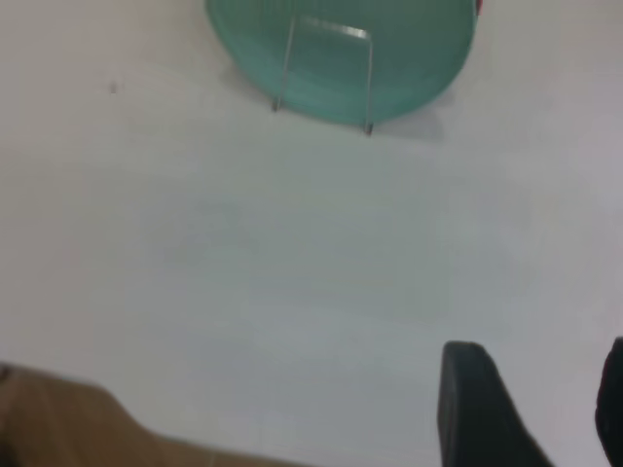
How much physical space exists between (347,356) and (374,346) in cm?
2.1

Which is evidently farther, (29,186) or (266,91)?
(266,91)

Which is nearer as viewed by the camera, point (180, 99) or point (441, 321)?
point (441, 321)

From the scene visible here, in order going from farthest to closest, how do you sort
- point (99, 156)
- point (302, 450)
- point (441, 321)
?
point (99, 156)
point (441, 321)
point (302, 450)

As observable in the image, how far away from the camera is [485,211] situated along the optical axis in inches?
18.98

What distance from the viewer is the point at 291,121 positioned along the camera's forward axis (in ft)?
1.680

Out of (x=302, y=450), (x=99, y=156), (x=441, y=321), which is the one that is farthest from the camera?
(x=99, y=156)

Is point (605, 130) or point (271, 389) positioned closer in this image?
point (271, 389)

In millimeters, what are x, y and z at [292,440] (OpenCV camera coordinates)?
(-9, 135, 397)

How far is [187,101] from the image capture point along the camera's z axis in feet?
1.691

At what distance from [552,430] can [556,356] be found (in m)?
0.053

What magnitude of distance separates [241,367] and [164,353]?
5.6 centimetres

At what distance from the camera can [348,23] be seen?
20.01 inches

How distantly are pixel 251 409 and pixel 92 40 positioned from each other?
1.179ft

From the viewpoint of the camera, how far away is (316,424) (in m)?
0.402

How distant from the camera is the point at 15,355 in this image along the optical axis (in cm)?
41.3

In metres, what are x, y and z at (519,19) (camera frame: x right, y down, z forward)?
(0.205, -0.211, 0.576)

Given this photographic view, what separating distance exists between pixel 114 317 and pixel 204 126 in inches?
7.01

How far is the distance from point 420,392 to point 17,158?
36.3 centimetres

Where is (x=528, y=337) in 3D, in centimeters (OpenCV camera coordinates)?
(16.3, 7.3, 43.7)

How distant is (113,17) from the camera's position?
55.1cm

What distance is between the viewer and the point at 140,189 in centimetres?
47.5

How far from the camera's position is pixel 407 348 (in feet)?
1.406
